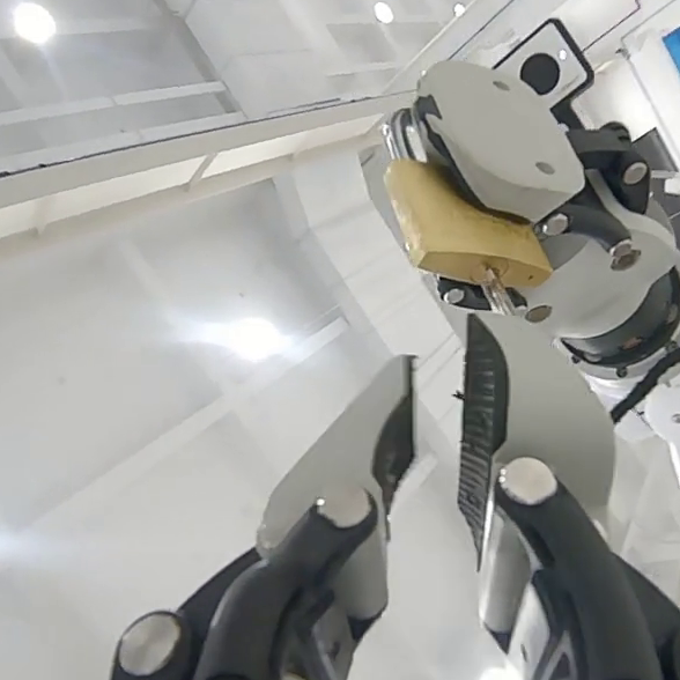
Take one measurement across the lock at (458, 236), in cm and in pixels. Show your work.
Physical size: about 2.2 cm
Edge pixels: (435, 276), (475, 209)
Size in pixels = sqrt((475 - 435)^2 + (276 - 209)^2) = 78 px
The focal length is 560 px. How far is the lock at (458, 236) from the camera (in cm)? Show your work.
Depth = focal length * physical size / size in pixels = 560 * 2.2 / 78 = 15.8 cm
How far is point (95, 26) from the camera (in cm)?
359.7
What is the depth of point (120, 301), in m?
3.207
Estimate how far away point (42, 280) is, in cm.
295.5
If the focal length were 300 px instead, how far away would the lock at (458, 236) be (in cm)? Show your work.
Depth = focal length * physical size / size in pixels = 300 * 2.2 / 78 = 8.5 cm
